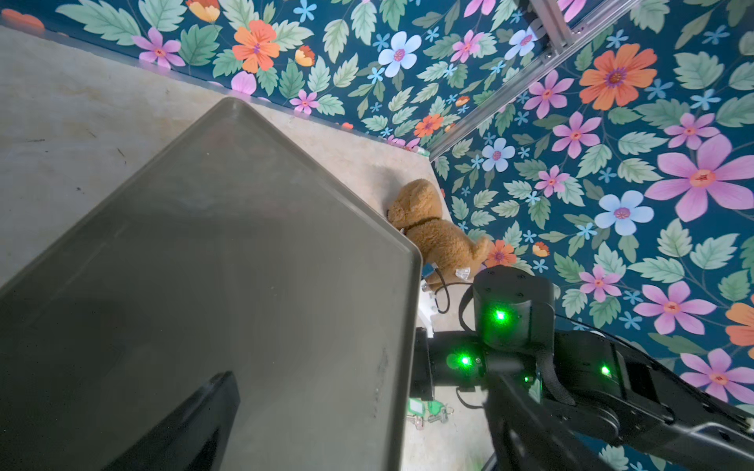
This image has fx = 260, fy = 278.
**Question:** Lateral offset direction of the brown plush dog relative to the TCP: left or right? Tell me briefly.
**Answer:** That's right.

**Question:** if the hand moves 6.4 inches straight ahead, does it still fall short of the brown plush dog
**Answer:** yes

